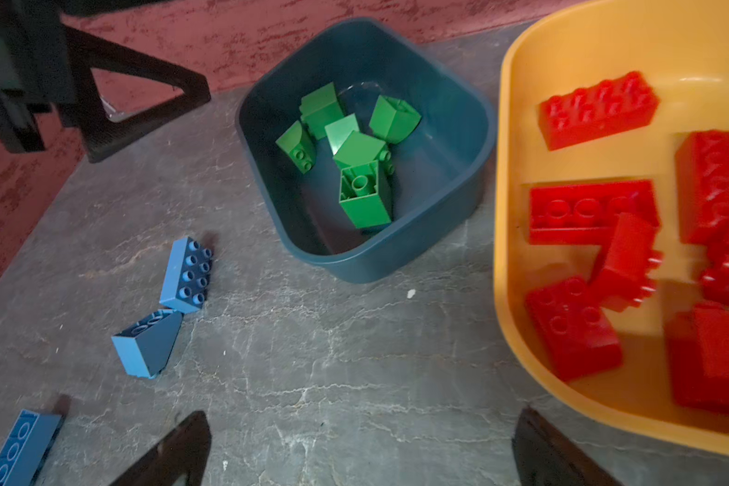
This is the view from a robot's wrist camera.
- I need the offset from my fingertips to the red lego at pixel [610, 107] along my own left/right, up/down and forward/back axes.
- right 17.8 cm, up 7.5 cm and forward 17.0 cm
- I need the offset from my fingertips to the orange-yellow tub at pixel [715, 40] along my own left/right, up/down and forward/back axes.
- right 23.3 cm, up 11.2 cm and forward 17.2 cm
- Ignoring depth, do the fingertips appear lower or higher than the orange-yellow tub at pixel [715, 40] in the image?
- lower
